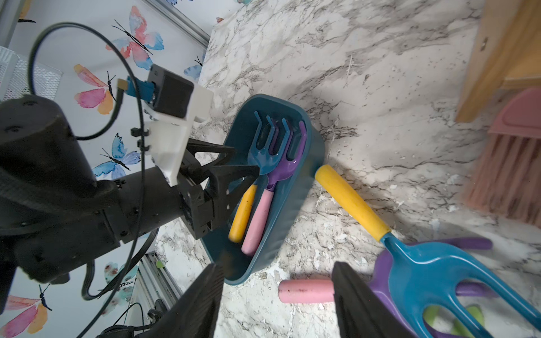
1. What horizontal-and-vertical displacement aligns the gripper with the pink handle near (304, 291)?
Shift 3.8 centimetres right and 13.9 centimetres down.
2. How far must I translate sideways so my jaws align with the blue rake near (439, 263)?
Just about 14.0 centimetres right.
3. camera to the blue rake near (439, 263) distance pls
Maybe 15.9 centimetres.
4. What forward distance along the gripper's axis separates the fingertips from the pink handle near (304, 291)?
I'd say 8.0 centimetres.
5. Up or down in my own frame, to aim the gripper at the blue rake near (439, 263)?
It's down.
